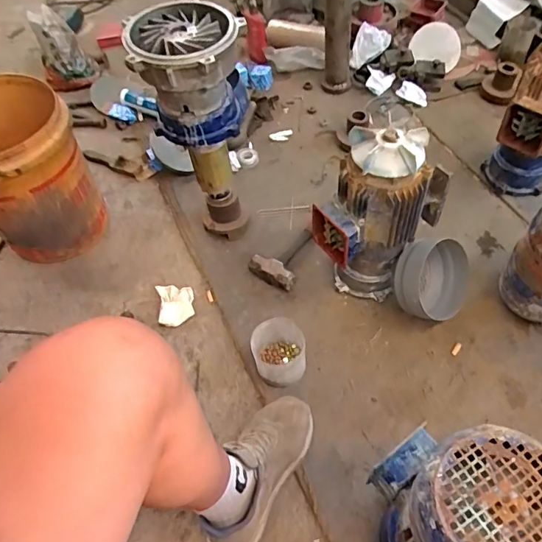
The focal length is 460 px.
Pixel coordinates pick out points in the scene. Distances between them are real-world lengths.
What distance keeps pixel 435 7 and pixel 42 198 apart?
60.18 inches

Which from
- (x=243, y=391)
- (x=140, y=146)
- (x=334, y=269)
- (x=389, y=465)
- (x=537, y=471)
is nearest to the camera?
(x=537, y=471)

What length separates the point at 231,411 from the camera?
95.5cm

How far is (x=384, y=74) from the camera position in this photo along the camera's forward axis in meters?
1.570

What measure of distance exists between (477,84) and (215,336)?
1.207 metres

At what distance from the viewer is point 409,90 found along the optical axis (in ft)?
4.981

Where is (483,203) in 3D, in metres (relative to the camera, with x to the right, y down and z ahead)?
(0.594, -0.185, 1.258)

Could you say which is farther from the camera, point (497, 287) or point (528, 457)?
point (497, 287)

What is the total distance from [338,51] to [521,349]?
3.486 feet

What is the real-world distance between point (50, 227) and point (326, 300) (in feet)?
2.223

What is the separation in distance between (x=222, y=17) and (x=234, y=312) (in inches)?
23.26

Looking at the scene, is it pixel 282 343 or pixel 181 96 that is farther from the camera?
pixel 282 343

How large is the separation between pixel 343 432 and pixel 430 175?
1.731ft

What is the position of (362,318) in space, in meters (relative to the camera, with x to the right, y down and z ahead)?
(0.215, 0.112, 1.051)

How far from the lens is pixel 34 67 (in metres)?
1.915

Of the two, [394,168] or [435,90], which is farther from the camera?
[435,90]

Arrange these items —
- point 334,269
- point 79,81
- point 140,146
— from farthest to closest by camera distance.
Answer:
point 79,81 > point 140,146 > point 334,269

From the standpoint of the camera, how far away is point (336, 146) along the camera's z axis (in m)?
1.435

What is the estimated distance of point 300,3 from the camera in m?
1.759

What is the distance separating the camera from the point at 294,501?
821mm

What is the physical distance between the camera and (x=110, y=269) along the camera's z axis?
1.236 metres

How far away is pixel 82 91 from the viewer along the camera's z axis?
174.8cm

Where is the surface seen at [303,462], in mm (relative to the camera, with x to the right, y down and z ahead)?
(65, 373, 865)
